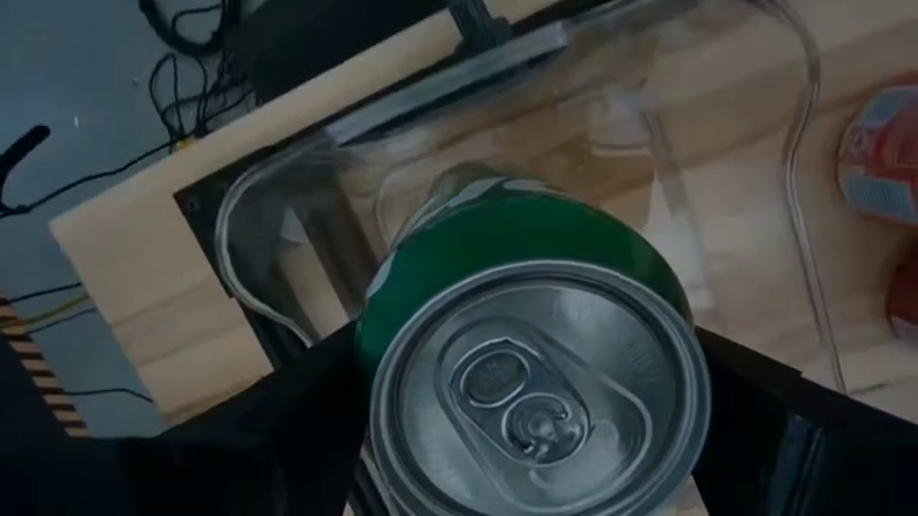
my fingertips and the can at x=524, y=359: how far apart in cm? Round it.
3 cm.
